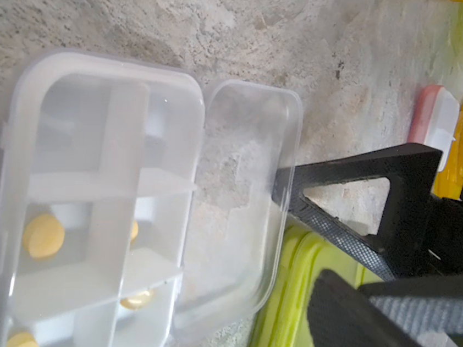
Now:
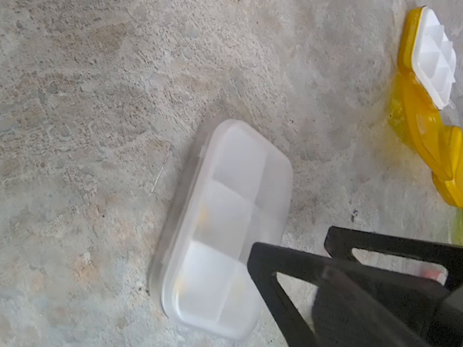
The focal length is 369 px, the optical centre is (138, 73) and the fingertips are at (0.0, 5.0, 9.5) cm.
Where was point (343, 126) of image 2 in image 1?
out of view
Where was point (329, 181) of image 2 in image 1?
[303, 42]
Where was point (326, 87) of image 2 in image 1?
out of view
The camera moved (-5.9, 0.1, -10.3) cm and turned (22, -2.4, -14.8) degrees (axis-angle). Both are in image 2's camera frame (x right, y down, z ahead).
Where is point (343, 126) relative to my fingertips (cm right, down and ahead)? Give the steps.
Same point in image 1: out of view, so can't triangulate
Depth by eye ≈ 28.3 cm
Right of the camera ≈ 15.8 cm
Down from the camera ≈ 3.8 cm
Offset = (right, down, depth) − fingertips = (15.8, 3.8, 28.3) − (0.0, 5.0, 9.5) = (15.8, -1.2, 18.8) cm
Between the fingers? no
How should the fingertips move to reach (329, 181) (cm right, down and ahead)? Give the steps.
Same point in image 1: (303, 42)
Lens distortion: small, but non-square pixels can throw off triangulation
Depth by eye ≈ 26.9 cm
Right of the camera ≈ 14.0 cm
Down from the camera ≈ 7.4 cm
Offset = (right, down, depth) − fingertips = (14.0, 7.4, 26.9) − (0.0, 5.0, 9.5) = (14.0, 2.4, 17.4) cm
Between the fingers? no
